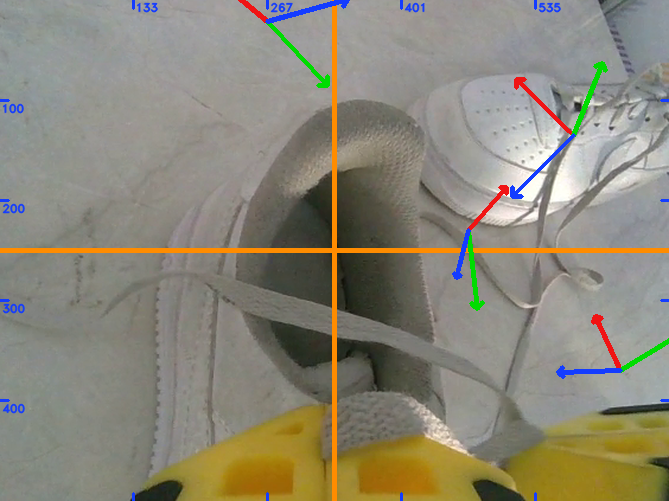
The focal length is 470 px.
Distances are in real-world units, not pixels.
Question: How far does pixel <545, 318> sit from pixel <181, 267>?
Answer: 275 mm.

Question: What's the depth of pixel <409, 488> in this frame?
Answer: 72 mm.

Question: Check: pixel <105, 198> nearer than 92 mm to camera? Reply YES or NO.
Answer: NO.

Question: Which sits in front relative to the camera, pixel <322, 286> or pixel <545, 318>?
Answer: Pixel <322, 286>.

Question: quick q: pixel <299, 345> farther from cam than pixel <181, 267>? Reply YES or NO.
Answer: NO.

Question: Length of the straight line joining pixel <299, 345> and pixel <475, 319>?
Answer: 187 mm.

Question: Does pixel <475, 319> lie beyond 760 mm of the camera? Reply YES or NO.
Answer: NO.

